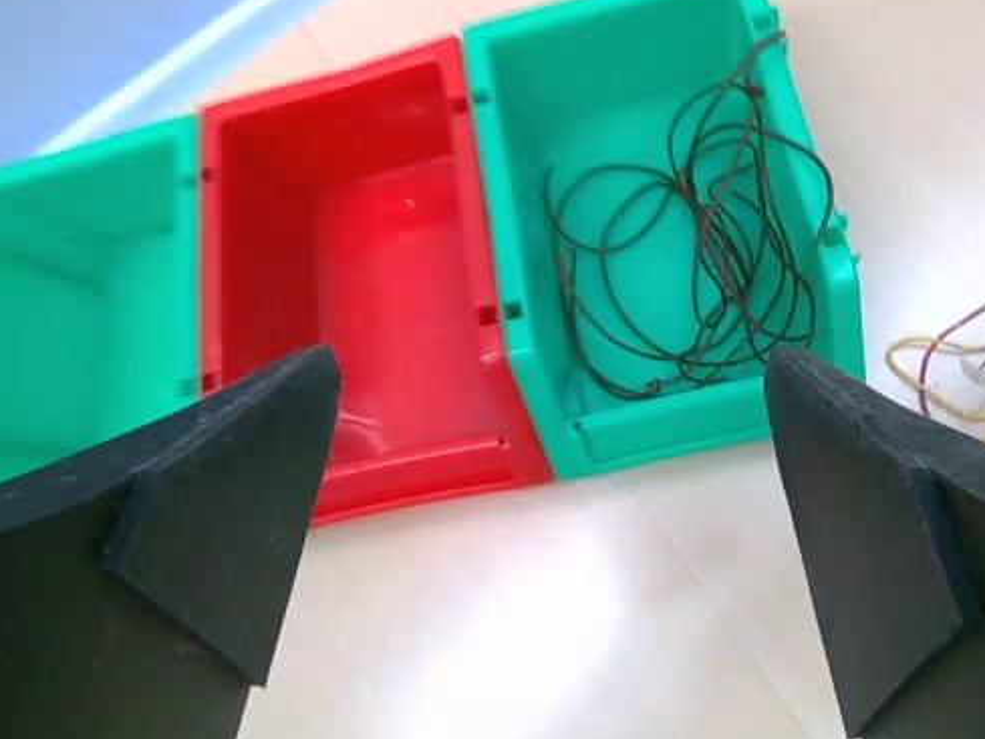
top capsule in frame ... N
